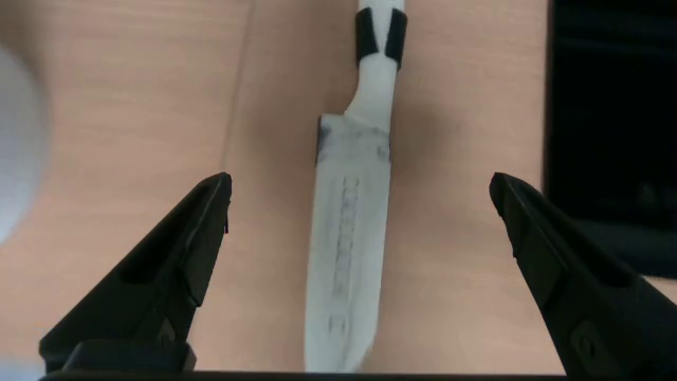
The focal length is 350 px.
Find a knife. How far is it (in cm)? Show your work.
Pixel: (354, 212)
Edges: (316, 182), (388, 189)
Apparent size = √((388 − 316)² + (189 − 182)²) = 72 px
True size ≈ 4.2 cm
Depth = focal length × true size / apparent size = 350 × 4.2 / 72 = 20.4 cm
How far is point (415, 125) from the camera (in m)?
0.22
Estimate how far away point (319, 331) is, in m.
0.19
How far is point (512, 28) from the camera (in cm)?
22.8
